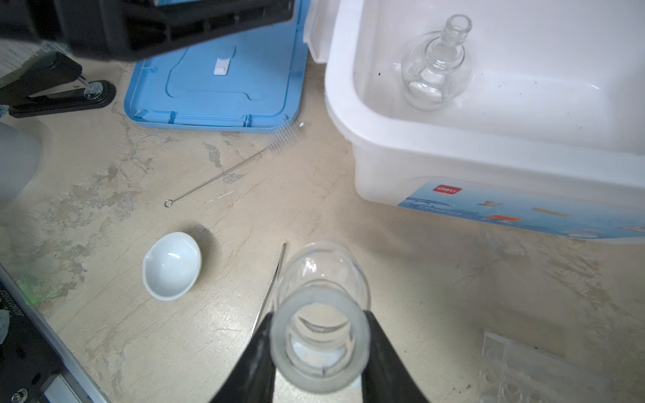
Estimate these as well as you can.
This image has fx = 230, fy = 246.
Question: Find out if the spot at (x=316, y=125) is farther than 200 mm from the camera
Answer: Yes.

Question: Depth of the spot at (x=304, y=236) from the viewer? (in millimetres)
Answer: 261 mm.

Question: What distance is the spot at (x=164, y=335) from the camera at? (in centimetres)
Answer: 24.5 cm.

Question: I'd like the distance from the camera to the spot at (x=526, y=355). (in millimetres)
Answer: 216 mm.

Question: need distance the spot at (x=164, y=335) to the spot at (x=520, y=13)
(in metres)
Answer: 0.468 m.

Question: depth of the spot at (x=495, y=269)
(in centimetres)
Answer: 23.7 cm.

